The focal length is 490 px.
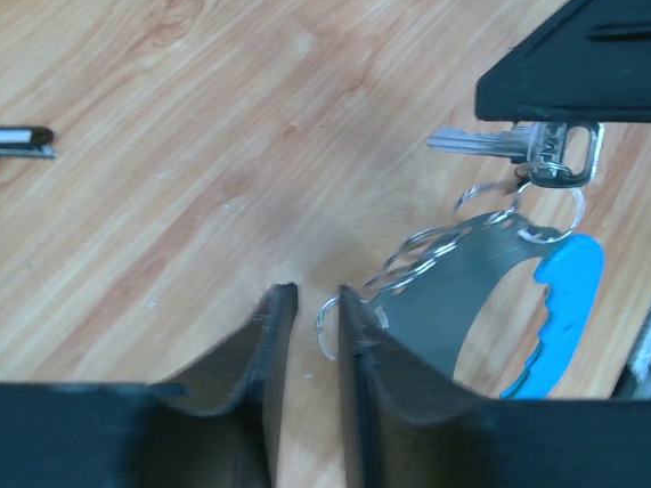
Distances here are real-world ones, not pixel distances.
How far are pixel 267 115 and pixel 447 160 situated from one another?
12.2 centimetres

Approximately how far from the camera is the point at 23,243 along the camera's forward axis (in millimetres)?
253

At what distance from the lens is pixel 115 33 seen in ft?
0.97

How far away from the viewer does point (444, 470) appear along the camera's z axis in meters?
0.04

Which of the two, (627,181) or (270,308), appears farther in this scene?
(627,181)

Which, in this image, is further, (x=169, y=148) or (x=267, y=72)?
(x=267, y=72)

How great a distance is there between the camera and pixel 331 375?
0.27 metres

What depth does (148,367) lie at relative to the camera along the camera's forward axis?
9.92 inches

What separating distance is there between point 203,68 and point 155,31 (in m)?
0.04

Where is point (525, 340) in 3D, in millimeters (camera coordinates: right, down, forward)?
(123, 60, 307)

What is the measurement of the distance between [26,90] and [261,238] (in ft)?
0.52

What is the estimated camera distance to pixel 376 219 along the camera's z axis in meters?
0.30

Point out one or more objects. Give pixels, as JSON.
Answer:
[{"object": "keyring", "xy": [440, 278]}]

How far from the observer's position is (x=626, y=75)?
13.3 cm

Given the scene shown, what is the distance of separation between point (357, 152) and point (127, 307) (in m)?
0.17

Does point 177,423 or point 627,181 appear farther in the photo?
point 627,181

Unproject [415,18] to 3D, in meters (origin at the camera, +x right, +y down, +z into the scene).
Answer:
(0.065, -0.162, 0.353)

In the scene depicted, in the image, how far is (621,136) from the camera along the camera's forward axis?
1.215 feet
